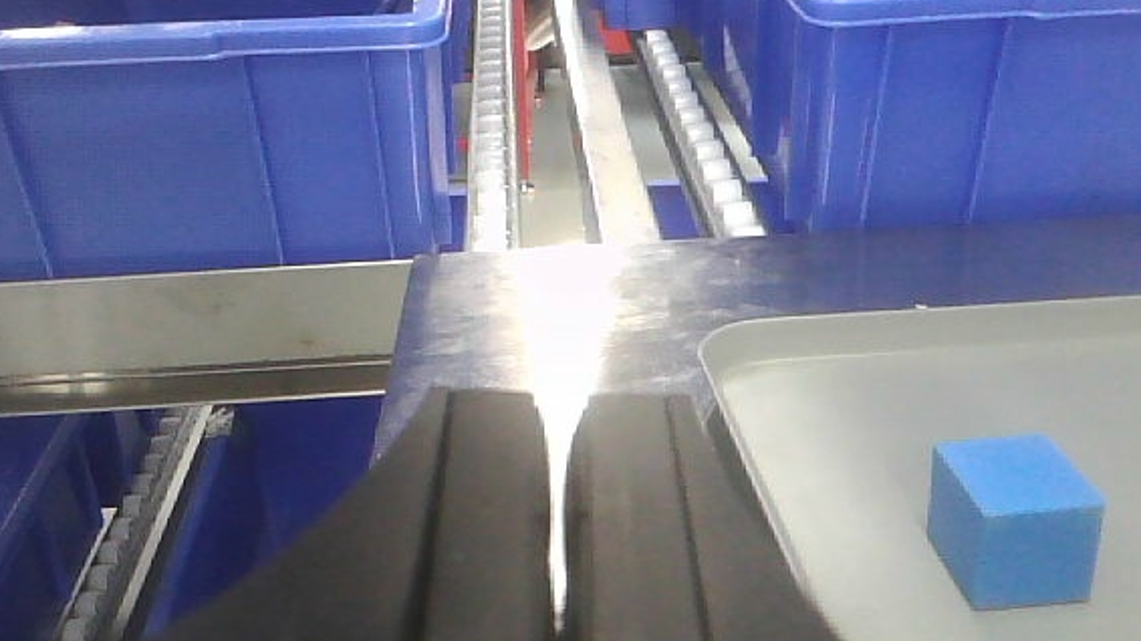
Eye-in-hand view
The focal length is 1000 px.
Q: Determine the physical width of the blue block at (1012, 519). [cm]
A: Looks like 4.5 centimeters.
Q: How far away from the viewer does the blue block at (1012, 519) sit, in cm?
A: Roughly 26.0 centimeters.
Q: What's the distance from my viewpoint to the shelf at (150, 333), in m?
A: That's 0.620 meters.
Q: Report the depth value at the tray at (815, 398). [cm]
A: The depth is 41.0 centimeters.
